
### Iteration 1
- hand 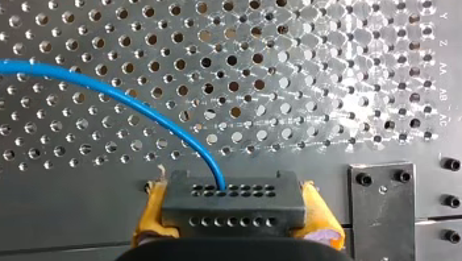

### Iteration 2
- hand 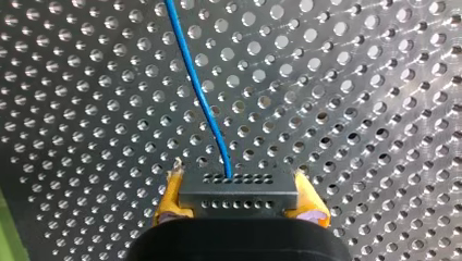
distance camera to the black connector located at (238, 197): 11.1 cm
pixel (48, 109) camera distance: 27.6 cm
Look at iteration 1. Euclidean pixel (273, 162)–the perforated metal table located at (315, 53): 9.1 cm
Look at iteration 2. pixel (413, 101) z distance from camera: 23.4 cm
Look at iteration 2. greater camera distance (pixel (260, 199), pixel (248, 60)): pixel (248, 60)
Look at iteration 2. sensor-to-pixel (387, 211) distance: 26.3 cm
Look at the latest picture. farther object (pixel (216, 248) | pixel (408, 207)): pixel (408, 207)
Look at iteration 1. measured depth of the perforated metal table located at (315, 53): 30.8 cm
